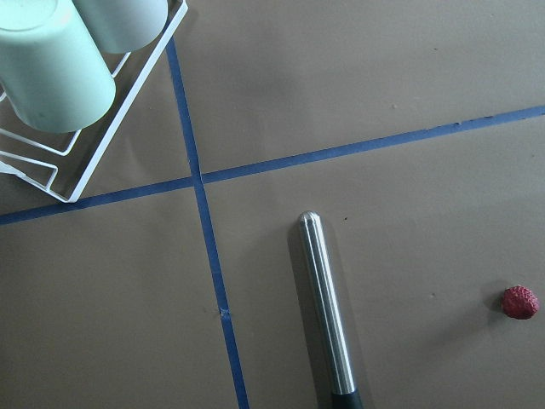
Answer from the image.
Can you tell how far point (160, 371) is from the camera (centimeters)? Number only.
38.5
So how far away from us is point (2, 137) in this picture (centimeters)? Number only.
38.3
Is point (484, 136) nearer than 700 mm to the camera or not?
Yes.
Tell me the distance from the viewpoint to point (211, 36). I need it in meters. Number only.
0.390
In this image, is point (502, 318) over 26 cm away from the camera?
Yes.
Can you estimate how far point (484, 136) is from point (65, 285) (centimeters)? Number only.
43.9
